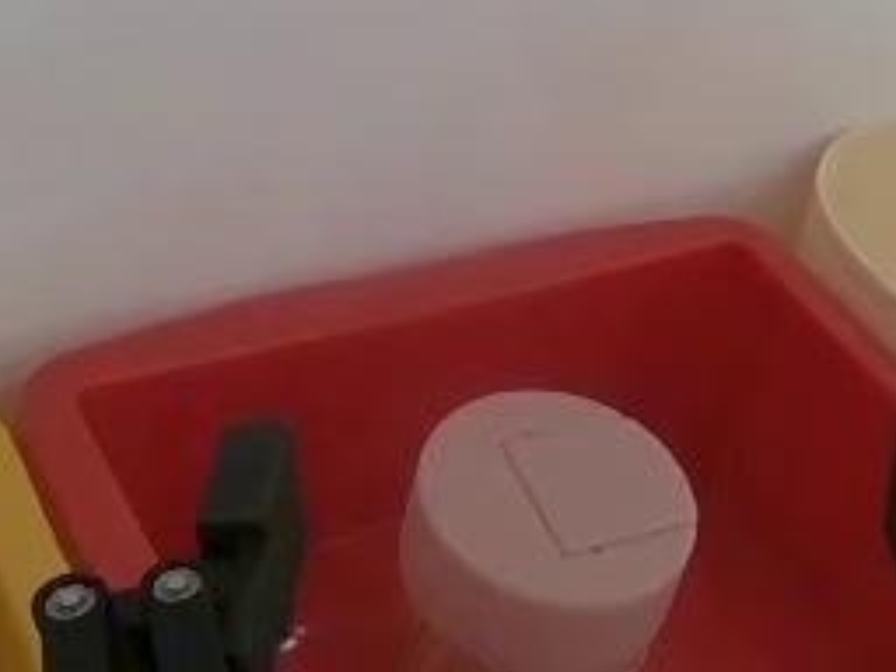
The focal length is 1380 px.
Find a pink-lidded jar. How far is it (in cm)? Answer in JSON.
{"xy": [547, 519], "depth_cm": 23.6}
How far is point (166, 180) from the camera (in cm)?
24.9
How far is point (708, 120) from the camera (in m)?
0.346
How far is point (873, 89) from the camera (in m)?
0.388
